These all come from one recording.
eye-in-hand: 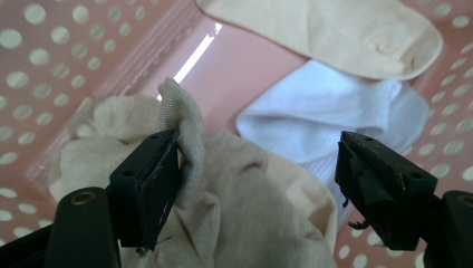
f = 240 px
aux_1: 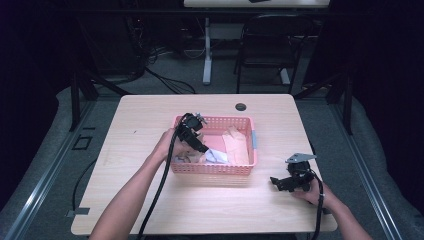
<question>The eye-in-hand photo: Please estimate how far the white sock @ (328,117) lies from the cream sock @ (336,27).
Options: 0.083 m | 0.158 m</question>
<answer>0.083 m</answer>
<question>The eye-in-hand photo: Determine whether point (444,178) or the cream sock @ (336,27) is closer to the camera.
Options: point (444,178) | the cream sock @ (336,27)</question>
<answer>point (444,178)</answer>
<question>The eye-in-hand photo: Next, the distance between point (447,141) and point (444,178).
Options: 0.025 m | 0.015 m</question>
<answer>0.025 m</answer>
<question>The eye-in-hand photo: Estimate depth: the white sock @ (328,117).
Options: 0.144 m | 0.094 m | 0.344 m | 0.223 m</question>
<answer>0.144 m</answer>
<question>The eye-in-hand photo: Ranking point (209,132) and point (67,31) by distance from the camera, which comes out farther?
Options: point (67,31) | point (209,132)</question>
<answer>point (209,132)</answer>
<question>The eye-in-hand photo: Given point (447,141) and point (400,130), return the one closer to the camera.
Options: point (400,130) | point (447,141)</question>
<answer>point (447,141)</answer>
